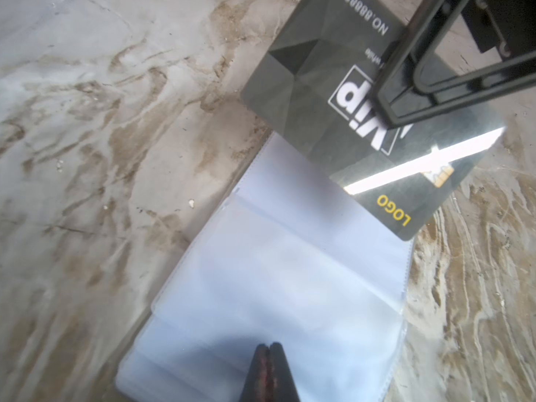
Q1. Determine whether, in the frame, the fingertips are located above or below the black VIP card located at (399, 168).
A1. below

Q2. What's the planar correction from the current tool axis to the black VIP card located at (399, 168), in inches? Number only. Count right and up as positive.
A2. (2.2, 2.3)

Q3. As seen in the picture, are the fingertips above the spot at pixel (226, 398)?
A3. yes

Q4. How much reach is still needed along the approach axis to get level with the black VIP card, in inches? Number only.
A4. 1.6

